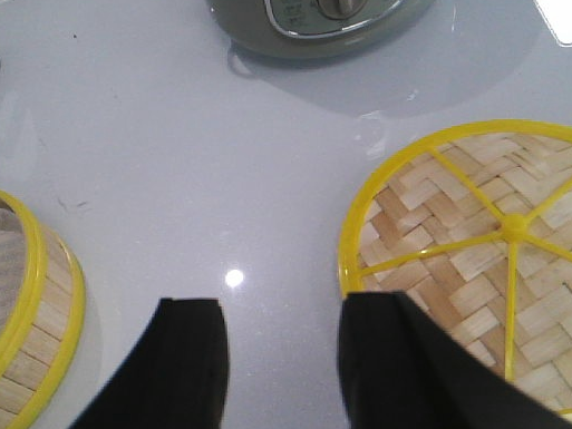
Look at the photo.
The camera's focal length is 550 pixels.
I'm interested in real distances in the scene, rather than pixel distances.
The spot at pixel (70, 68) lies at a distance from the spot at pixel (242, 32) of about 22.9 cm.
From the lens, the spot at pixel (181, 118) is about 52.2 cm away.
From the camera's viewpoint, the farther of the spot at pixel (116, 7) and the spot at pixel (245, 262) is the spot at pixel (116, 7).
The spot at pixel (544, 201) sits 35.0 cm from the camera.
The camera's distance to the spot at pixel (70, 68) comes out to 60.8 cm.
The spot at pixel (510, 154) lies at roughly 38.5 cm from the camera.
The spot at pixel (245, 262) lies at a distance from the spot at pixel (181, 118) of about 18.0 cm.
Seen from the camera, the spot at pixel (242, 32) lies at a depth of 50.1 cm.
